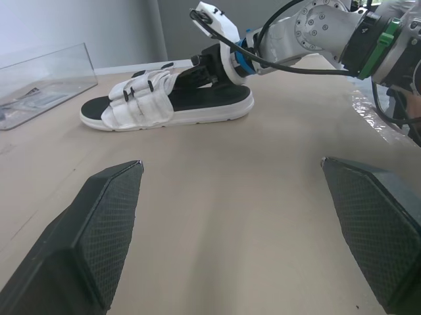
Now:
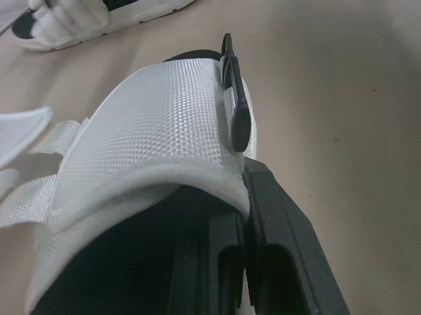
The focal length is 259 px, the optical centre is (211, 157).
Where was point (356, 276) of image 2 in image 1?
out of view
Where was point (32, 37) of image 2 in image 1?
[100, 118]
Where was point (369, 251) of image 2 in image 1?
out of view
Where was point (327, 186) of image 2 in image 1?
out of view
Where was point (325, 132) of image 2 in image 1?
[356, 293]
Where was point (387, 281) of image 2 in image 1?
out of view
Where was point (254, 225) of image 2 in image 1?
on the gripper
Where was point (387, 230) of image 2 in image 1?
out of view
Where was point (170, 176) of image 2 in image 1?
out of view
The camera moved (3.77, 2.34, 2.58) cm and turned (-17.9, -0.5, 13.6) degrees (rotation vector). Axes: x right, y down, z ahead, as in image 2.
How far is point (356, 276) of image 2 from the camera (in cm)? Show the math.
Match in image 1: out of view, so can't triangulate
Depth ≈ 9.9 cm
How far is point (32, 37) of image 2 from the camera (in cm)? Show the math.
Match in image 1: (100, 118)
Lens distortion: small
With the camera's turn undone = (100, 118) rotated by (17.9, 0.5, -13.6) degrees = (77, 60)
Parallax in x = 77 − 32 = 45 px
Pixels from centre = 77 − 211 = -134 px
Depth = (focal length × move right − pixels from centre × move ahead) ÷ parallax = (259 × 3.77 − (-134) × 2.58) ÷ 45 = (976.43 − (-345.72)) ÷ 45 = 1322.15 ÷ 45 = 29.4 cm
